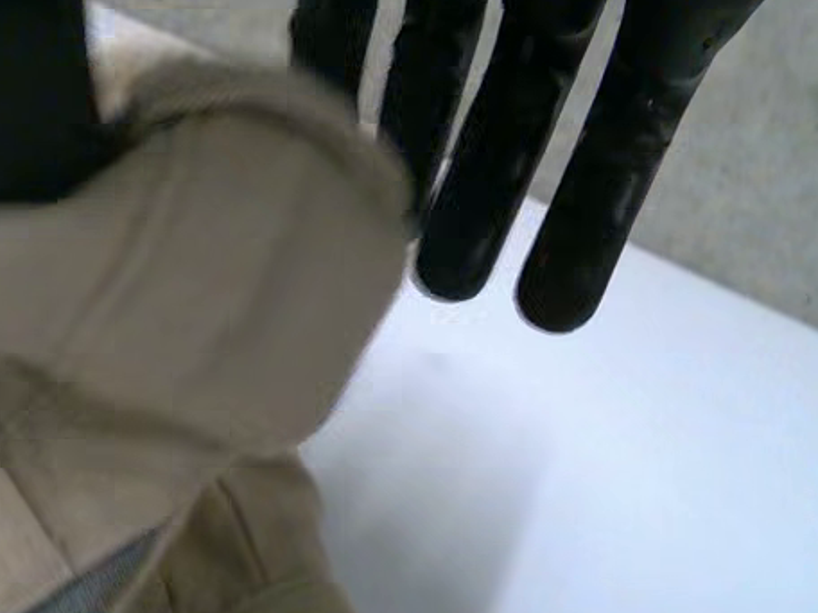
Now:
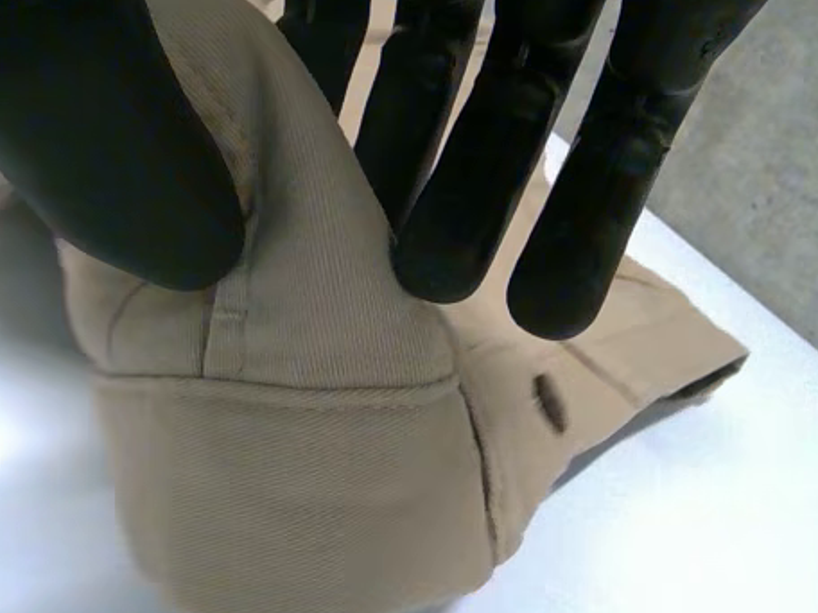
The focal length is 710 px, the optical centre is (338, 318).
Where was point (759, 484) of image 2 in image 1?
[552, 369]
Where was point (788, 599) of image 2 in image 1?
[590, 465]
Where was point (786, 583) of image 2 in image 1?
[587, 450]
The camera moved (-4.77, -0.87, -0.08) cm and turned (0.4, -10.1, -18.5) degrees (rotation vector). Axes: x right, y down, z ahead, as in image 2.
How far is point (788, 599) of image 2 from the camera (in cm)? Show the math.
Match in image 1: (590, 465)
Lens distortion: small
Without the rotation = (590, 465) rotated by (-0.4, 10.1, 18.5) degrees = (672, 581)
Disparity in x = 672 − 788 = -116 px
Pixels from centre = 672 − 338 = 334 px
Depth = (focal length × move right − pixels from centre × move ahead) ÷ disparity = (710 × (-4.77) − 334 × (-0.08)) ÷ (-116) = (-3386.7 − (-26.72)) ÷ (-116) = -3359.98 ÷ (-116) = 29.0 cm
